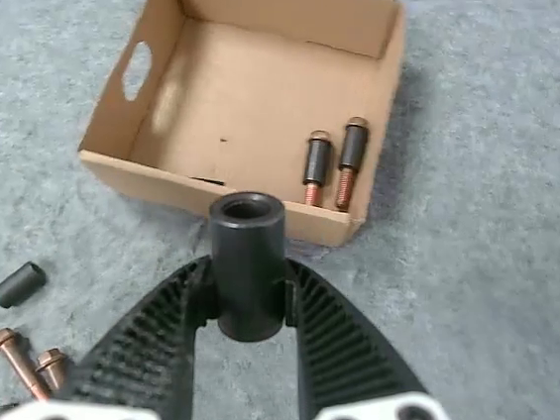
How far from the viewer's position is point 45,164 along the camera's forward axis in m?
0.374

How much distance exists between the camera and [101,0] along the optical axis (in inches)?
17.08

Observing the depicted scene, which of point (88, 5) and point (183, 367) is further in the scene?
point (88, 5)

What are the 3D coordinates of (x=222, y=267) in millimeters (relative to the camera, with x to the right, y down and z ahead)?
(-16, 16, 124)

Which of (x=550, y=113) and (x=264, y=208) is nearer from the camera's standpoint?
(x=264, y=208)

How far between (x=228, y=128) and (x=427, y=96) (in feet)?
0.563

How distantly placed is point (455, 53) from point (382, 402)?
15.09 inches

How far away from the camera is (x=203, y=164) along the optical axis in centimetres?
36.9

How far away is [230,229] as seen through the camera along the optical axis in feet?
0.386

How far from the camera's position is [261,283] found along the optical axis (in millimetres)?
125

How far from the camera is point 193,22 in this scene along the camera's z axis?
1.372ft

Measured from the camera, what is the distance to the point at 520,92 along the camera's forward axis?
1.254ft

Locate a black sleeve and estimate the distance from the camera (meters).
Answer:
(249,262), 0.121 meters

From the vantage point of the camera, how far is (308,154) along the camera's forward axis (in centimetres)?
35.5

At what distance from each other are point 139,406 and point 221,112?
0.328m

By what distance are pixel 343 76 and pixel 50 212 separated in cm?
26.8

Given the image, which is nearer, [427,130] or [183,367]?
[183,367]

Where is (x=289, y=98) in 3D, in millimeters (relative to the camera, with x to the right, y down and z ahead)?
(8, -96, 387)
